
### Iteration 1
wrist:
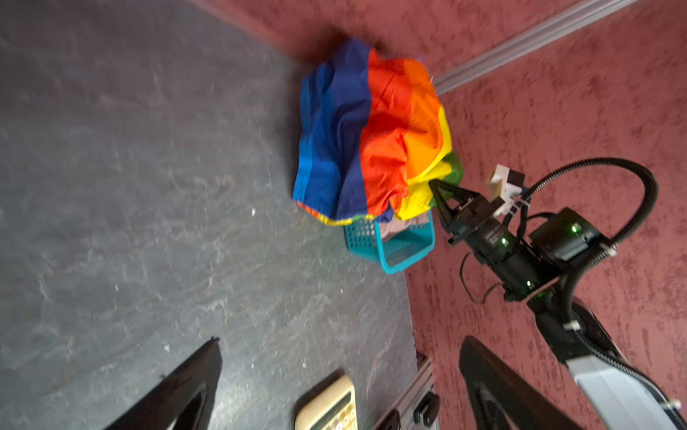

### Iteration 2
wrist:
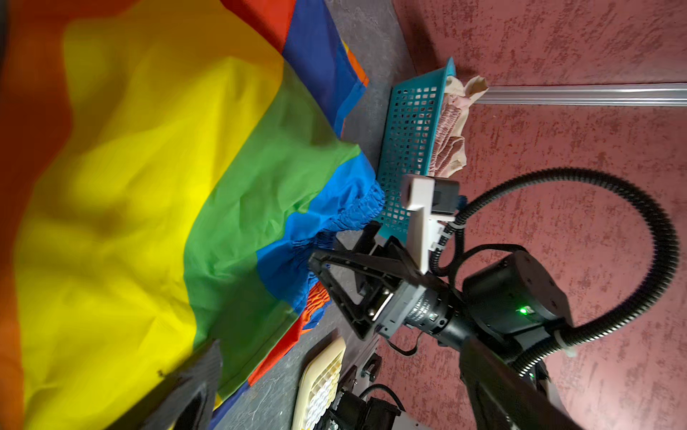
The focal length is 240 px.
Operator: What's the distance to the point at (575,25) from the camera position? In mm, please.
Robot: 420
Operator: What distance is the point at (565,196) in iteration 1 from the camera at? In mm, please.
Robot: 523
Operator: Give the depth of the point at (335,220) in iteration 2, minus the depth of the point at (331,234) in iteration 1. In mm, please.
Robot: -223
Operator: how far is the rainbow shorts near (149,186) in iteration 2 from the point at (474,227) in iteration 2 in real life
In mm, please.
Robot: 770
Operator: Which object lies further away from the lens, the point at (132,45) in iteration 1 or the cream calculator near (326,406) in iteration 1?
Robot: cream calculator near (326,406) in iteration 1
